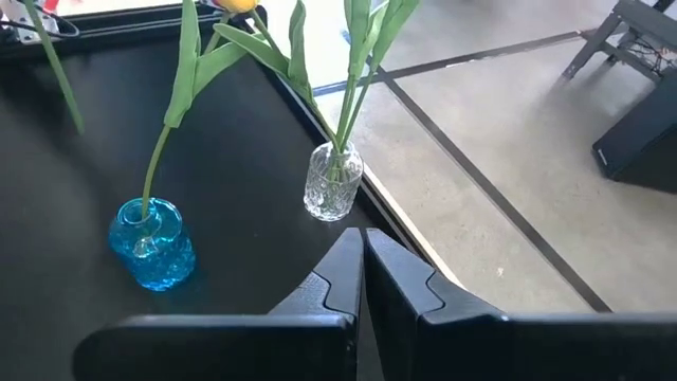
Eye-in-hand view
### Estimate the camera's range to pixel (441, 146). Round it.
181 centimetres

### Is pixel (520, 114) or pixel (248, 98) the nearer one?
pixel (248, 98)

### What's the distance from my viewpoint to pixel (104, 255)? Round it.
37 centimetres

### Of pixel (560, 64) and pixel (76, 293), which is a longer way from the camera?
pixel (560, 64)

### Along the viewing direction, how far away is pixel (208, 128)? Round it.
50 centimetres

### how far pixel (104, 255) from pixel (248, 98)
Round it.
31 centimetres

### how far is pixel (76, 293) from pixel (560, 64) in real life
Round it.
309 centimetres

